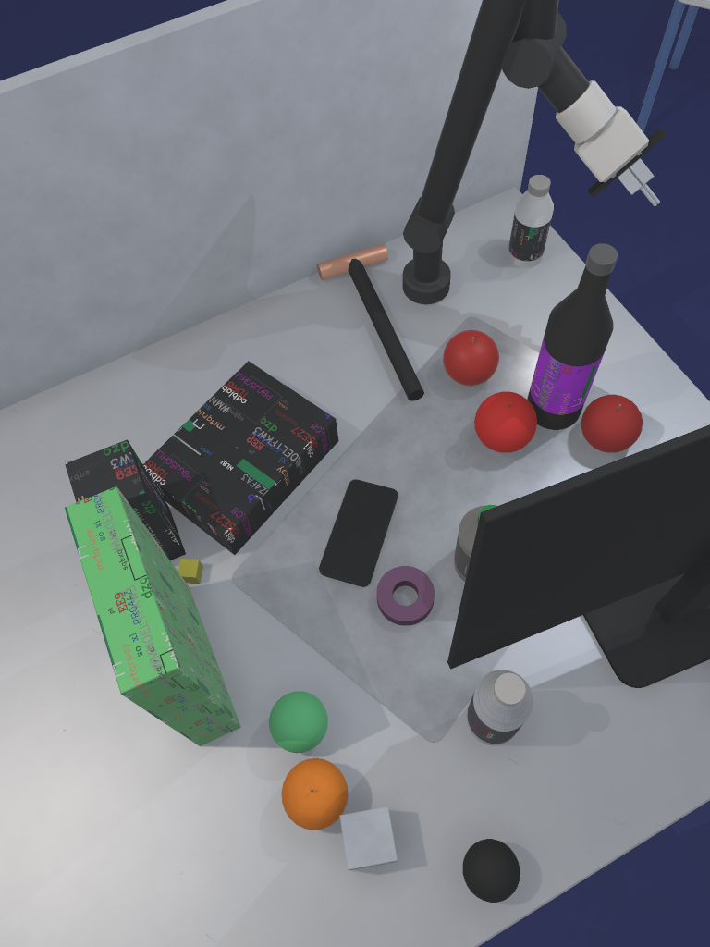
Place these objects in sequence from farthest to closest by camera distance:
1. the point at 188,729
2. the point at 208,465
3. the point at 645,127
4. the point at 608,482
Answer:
the point at 645,127 > the point at 208,465 > the point at 188,729 > the point at 608,482

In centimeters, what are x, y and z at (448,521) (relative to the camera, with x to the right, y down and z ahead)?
(12.3, 6.3, 101.6)

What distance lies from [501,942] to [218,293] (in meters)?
1.267

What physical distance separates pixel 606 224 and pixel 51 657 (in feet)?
6.382

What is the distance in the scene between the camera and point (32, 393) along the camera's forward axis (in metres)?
1.142

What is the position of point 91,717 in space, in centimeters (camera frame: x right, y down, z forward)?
(-31.4, 29.1, 92.4)

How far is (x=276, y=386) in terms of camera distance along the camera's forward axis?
1058mm

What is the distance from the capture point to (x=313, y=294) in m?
1.208

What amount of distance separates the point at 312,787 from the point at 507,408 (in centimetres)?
51.6

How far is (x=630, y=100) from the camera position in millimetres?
2486

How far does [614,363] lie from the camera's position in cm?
112.0

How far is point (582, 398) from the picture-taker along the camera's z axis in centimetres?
101.5

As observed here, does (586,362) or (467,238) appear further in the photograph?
(467,238)

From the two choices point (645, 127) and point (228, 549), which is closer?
point (228, 549)

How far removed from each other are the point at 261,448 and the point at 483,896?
574mm

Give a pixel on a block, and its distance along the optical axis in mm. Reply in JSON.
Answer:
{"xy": [368, 838], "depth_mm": 801}

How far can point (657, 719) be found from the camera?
890 mm

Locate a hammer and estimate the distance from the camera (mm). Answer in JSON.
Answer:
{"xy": [375, 310], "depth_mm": 1153}

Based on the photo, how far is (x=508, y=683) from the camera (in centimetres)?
75.8
